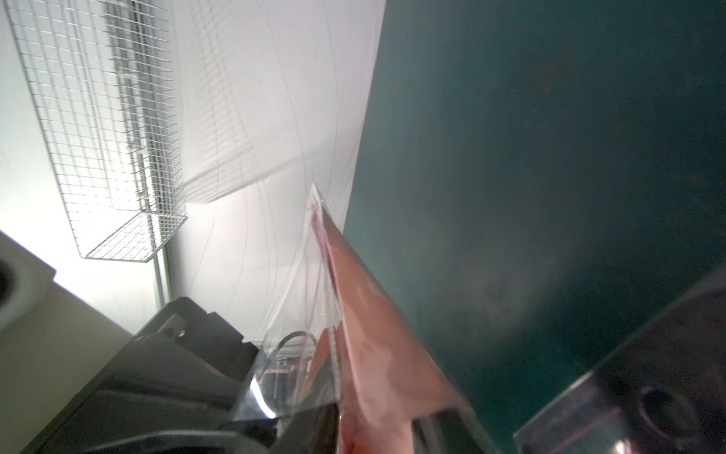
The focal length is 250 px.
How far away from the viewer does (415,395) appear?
2.79 inches

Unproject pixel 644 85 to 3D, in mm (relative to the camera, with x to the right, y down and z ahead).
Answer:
(88, -41, 80)

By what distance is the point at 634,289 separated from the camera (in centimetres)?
7.6

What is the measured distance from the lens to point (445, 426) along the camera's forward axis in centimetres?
6.4

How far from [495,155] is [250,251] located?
567 mm

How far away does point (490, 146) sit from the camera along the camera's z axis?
14.2 centimetres

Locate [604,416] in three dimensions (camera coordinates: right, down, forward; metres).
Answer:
(0.075, 0.056, 0.080)

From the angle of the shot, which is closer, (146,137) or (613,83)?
(613,83)

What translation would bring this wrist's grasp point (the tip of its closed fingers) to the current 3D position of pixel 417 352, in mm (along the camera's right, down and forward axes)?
(12, -13, -13)

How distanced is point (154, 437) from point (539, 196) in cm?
16.6

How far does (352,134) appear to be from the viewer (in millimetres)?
504

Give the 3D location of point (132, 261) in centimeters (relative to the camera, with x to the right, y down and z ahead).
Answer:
(-51.2, 7.7, 55.8)

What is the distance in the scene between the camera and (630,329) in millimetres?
76

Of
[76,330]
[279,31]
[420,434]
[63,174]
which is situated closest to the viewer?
[420,434]

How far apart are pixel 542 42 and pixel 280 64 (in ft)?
1.42

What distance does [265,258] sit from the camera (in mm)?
599

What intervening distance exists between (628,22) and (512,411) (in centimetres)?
14.4

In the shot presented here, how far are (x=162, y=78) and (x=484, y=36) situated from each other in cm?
49.7

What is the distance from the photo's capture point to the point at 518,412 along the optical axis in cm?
10.8

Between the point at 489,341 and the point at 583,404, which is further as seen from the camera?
the point at 489,341

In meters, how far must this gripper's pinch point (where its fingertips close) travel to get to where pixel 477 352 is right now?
0.07

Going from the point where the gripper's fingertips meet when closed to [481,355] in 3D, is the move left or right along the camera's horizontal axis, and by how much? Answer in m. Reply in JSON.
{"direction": "right", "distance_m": 0.055}

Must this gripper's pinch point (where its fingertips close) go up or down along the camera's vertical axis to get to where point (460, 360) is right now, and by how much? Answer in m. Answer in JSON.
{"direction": "down", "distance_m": 0.021}

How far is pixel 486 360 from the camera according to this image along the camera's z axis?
0.418ft

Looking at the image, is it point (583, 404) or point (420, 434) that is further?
point (583, 404)

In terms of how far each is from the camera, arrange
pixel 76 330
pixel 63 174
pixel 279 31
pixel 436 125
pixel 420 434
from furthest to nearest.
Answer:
pixel 63 174
pixel 279 31
pixel 436 125
pixel 76 330
pixel 420 434

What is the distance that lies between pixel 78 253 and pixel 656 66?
2.700 feet
